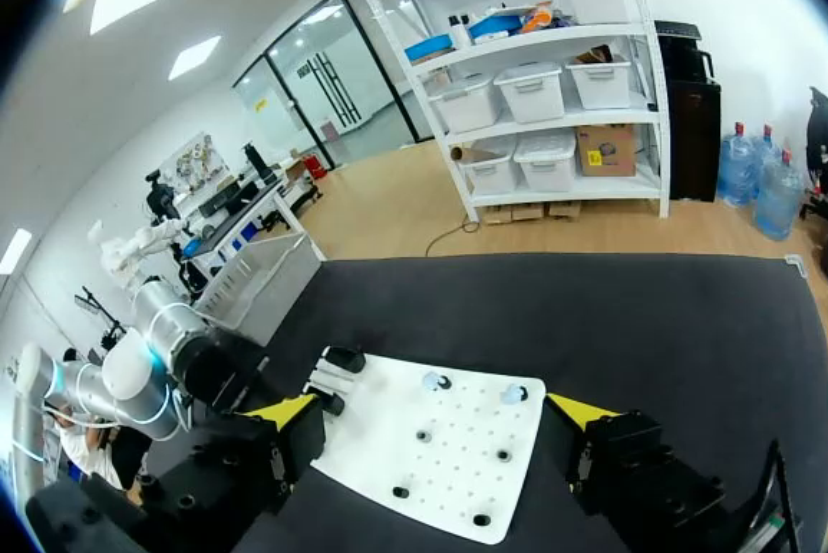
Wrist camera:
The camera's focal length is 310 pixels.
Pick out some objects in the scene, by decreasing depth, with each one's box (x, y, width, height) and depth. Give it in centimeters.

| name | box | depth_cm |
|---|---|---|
| cardboard box | [482, 205, 30, 19] | 170.5 |
| cardboard box | [512, 203, 32, 18] | 163.5 |
| cardboard box | [548, 201, 33, 19] | 153.9 |
| white storage bin | [464, 135, 58, 60] | 152.3 |
| white storage bin | [514, 129, 63, 63] | 130.7 |
| cardboard box | [577, 124, 59, 53] | 124.6 |
| white metal shelf | [471, 164, 191, 43] | 123.8 |
| white storage bin | [431, 73, 70, 61] | 120.0 |
| white storage bin | [494, 62, 71, 62] | 103.6 |
| white storage bin | [567, 57, 64, 52] | 94.4 |
| white metal shelf | [445, 92, 214, 53] | 93.3 |
| gray plastic crate | [194, 234, 126, 112] | 65.7 |
| white pegboard | [310, 355, 235, 189] | 25.1 |

